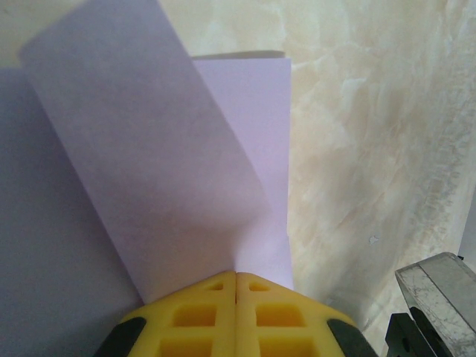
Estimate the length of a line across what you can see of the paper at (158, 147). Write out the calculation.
True size ~ 3.8 cm
Edge pixels: (84, 186), (222, 115)
Apparent size = sqrt((222 - 84)**2 + (186 - 115)**2) = 155 px
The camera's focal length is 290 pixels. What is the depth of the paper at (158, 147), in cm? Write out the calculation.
Depth = focal length * true size / apparent size = 290 * 3.8 / 155 = 7.1 cm
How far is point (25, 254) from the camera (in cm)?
5.3
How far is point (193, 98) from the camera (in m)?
0.070
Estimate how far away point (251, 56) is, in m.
0.080
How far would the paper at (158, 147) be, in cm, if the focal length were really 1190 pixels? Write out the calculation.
Depth = focal length * true size / apparent size = 1190 * 3.8 / 155 = 29.2 cm
